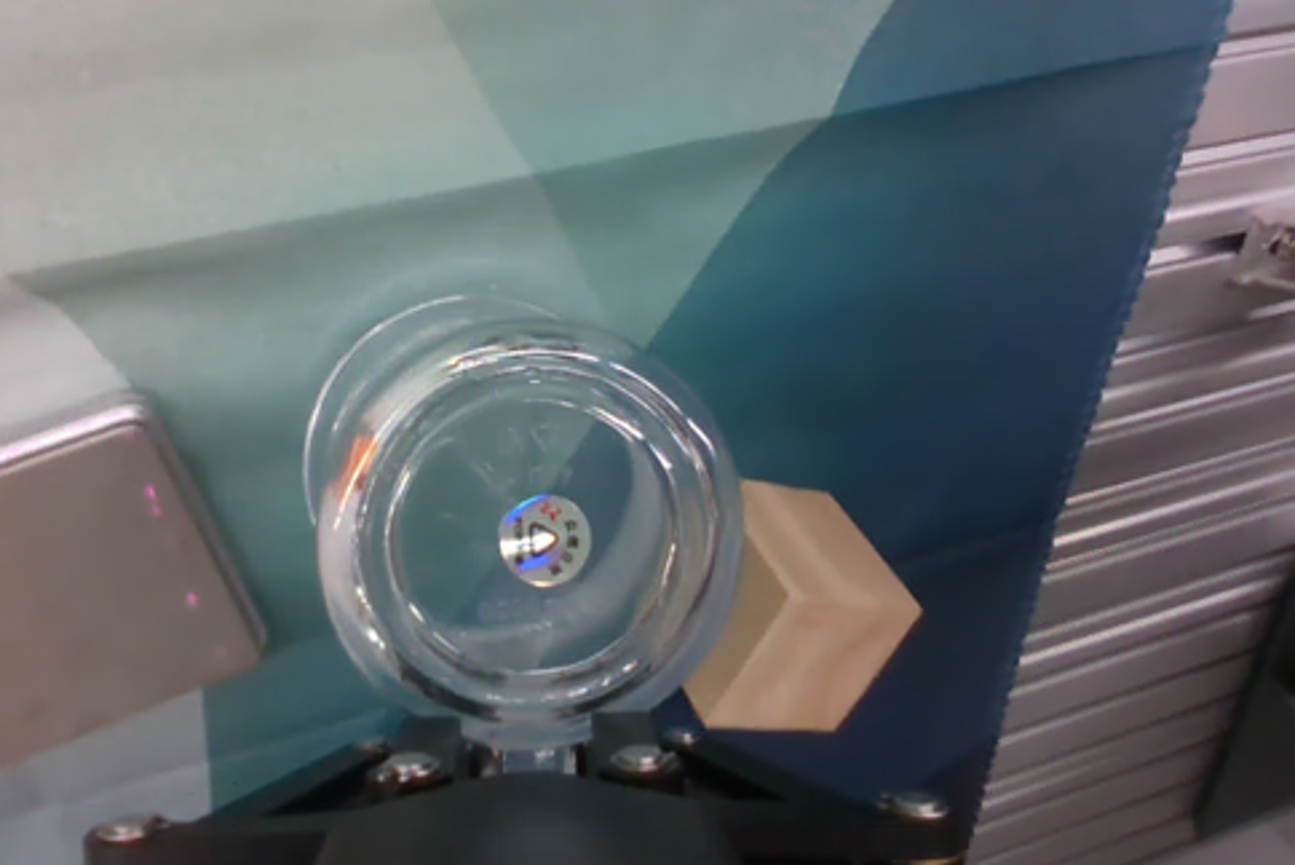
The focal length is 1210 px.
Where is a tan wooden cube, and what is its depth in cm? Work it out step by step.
Position in the image: (822, 614)
Opposite edges: (780, 729), (842, 510)
Size in pixels = √((842 - 780)² + (729 - 510)²) = 228 px
Real size ≈ 8.0 cm
Distance from the camera = focal length × real size / size in pixels = 1210 × 8.0 / 228 = 42.5 cm
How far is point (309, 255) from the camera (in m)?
0.32
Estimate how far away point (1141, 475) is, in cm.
51.4
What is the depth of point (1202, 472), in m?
0.53
